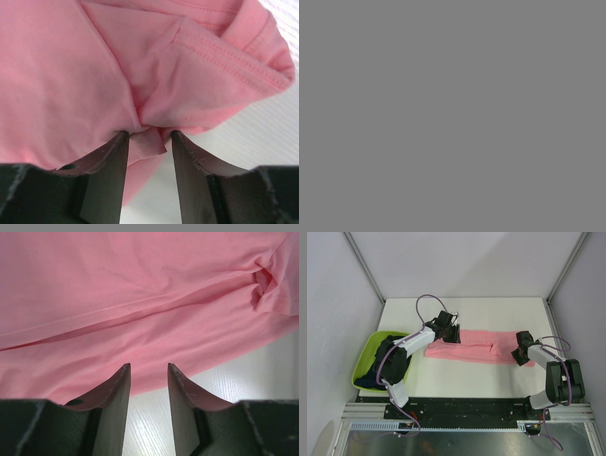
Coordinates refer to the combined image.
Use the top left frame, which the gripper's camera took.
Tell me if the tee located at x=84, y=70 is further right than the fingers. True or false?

false

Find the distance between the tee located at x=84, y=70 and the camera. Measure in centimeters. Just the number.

13.5

